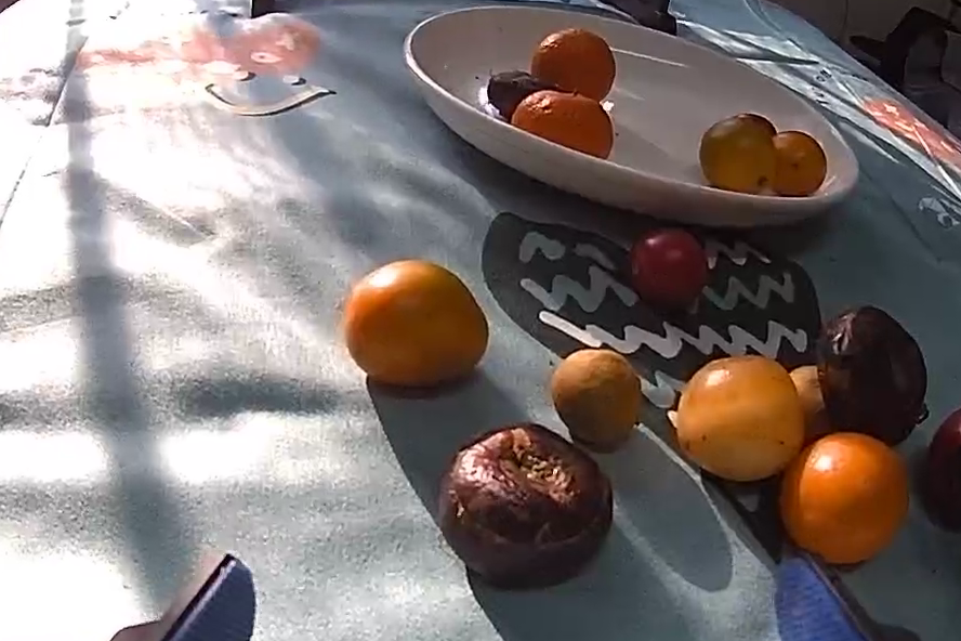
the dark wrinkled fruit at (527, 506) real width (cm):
4.1
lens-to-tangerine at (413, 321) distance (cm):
18.2
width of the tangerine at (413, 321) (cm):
4.2
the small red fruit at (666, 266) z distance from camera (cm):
23.9
